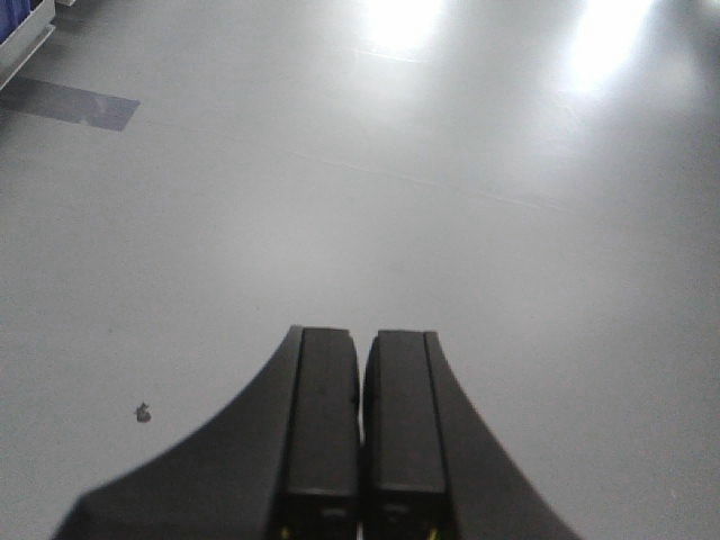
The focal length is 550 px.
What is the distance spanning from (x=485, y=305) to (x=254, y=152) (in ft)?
2.425

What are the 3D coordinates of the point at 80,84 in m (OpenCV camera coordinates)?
(-0.785, -0.473, 1.649)

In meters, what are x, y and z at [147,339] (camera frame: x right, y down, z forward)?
(-0.406, 0.192, 1.138)

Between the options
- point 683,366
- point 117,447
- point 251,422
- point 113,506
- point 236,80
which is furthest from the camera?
point 236,80

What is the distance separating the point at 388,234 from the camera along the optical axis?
1.433m

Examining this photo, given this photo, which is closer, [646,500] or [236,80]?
[646,500]

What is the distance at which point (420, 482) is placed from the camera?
0.280ft

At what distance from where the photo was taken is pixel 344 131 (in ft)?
5.476

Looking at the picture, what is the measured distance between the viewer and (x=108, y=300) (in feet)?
3.889

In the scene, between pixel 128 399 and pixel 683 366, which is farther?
pixel 683 366

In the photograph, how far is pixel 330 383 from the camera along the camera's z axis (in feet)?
0.356

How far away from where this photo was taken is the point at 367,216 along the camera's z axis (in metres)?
1.455

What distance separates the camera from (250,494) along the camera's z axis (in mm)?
73

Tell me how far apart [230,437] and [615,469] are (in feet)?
4.224

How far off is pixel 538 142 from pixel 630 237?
428 millimetres

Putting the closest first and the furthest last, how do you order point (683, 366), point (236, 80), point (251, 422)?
point (251, 422), point (683, 366), point (236, 80)

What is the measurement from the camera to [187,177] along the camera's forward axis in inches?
56.91

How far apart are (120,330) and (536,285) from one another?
3.281 feet

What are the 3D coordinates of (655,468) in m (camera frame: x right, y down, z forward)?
(0.647, 0.469, 1.174)

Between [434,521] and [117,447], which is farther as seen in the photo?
[117,447]

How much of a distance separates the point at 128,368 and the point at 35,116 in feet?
2.784

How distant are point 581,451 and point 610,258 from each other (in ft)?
1.967

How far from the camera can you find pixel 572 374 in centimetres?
127.1
